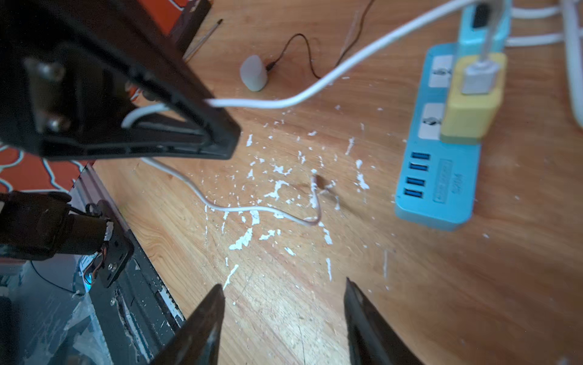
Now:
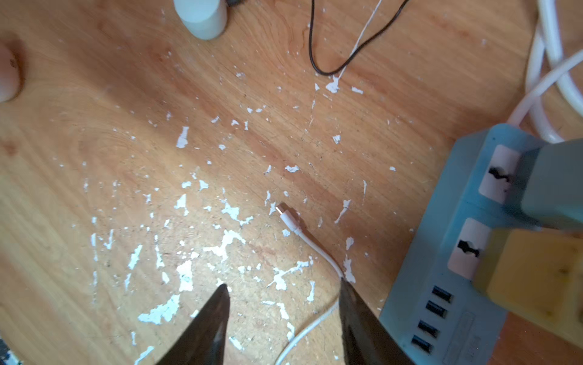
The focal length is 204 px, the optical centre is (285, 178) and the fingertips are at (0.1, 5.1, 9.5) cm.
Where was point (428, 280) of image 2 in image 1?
[407, 150]
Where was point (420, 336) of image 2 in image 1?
[410, 188]
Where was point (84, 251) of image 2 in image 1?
[201, 216]
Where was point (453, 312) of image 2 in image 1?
[433, 164]
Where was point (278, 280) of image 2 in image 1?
[313, 202]
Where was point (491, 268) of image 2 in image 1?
[443, 120]
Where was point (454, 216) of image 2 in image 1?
[416, 107]
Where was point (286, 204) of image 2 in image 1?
[311, 154]
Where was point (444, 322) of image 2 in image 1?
[427, 173]
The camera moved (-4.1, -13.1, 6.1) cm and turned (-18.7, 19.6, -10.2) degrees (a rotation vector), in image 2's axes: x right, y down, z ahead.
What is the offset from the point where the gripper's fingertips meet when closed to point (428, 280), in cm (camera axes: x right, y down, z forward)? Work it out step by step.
Same point in image 1: (407, 150)
Lens distortion: small
With the camera's turn undone = (407, 150) rotated by (18.7, -19.6, 10.2) degrees = (340, 101)
Shift in y = 101 − 280 = -179 px
Pixels from centre = 101 − 178 = -77 px
Depth = (focal length × move down − pixels from centre × move ahead) / shift = (204 × (-13.1) − (-77) × 6.1) / (-179) = (-2672.4 − (-469.7)) / (-179) = -2202.7 / (-179) = 12.3 cm
Right of the camera ≈ 8.7 cm
Down from the camera ≈ 5.8 cm
Offset = (right, down, depth) − fingertips = (8.7, 5.8, 12.3) − (0.1, 5.1, 9.5) = (8.6, 0.7, 2.8) cm
Between the fingers? no
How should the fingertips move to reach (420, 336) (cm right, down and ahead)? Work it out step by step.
Same point in image 1: (410, 188)
Lens distortion: small
With the camera's turn undone = (410, 188) rotated by (18.7, -19.6, 10.2) degrees = (332, 137)
Shift in y = 137 − 336 = -199 px
Pixels from centre = 137 − 178 = -41 px
Depth = (focal length × move down − pixels from centre × move ahead) / shift = (204 × (-13.1) − (-41) × 6.1) / (-199) = (-2672.4 − (-250.1)) / (-199) = -2422.3 / (-199) = 12.2 cm
Right of the camera ≈ 8.1 cm
Down from the camera ≈ 8.8 cm
Offset = (right, down, depth) − fingertips = (8.1, 8.8, 12.2) − (0.1, 5.1, 9.5) = (8.0, 3.7, 2.7) cm
Between the fingers? no
